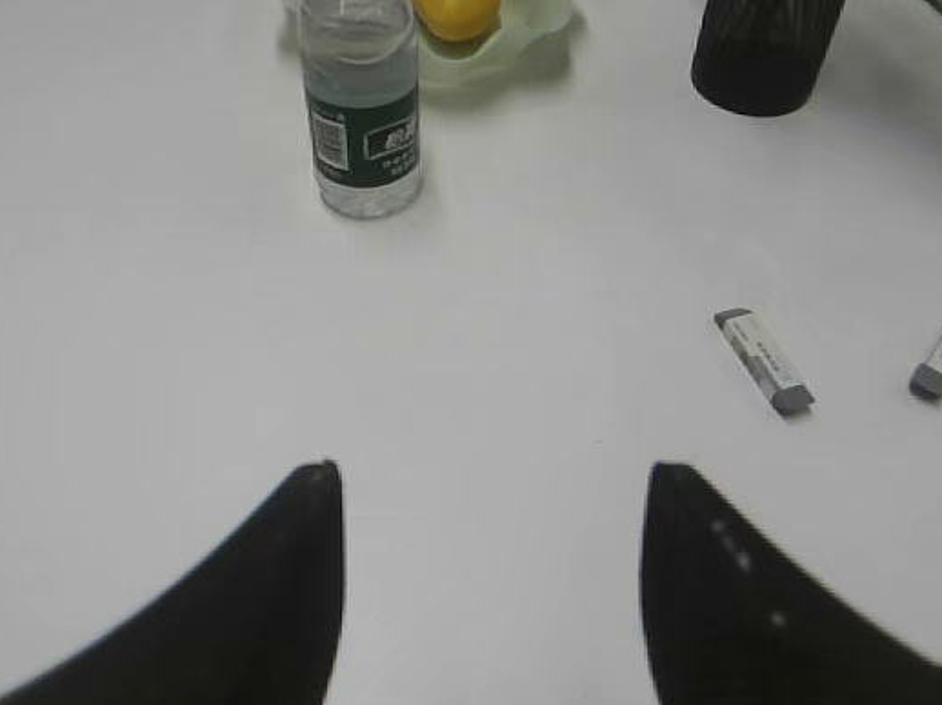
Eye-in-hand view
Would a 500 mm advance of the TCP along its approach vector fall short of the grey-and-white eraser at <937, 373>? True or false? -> false
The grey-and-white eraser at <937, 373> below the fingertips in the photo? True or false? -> False.
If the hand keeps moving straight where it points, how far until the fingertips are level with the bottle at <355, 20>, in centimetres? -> About 32.5 cm along the axis.
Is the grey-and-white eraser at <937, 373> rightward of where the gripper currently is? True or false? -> true
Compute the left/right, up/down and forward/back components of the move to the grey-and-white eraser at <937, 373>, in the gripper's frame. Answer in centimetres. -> The gripper should go 21.2 cm right, 11.3 cm down and 27.6 cm forward.
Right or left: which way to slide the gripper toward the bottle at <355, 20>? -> Hmm, left.
